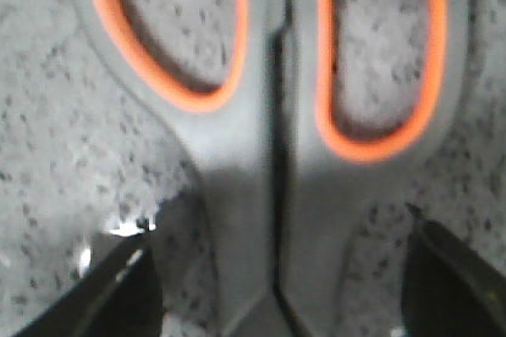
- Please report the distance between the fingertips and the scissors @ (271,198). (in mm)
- About 15 mm.
